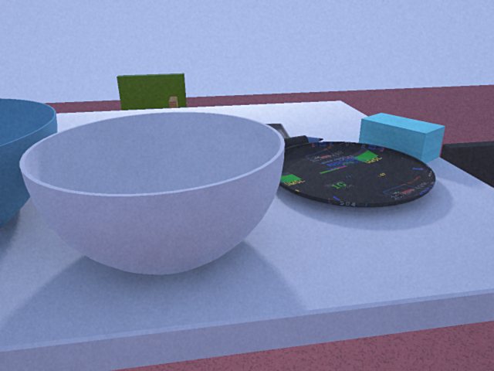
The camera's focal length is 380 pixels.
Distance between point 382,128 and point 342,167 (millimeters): 85 mm
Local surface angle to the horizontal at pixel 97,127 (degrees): 89 deg
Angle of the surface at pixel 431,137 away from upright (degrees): 0 deg
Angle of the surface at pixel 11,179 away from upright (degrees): 23 deg
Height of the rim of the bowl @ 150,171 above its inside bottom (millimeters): 80 mm
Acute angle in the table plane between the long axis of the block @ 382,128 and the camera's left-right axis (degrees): 51 deg
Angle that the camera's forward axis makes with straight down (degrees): 65 deg
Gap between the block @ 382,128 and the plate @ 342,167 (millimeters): 6 mm
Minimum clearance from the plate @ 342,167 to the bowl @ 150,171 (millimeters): 54 mm
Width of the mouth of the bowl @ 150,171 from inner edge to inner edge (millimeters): 178 mm
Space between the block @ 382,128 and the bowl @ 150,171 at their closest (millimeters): 227 mm
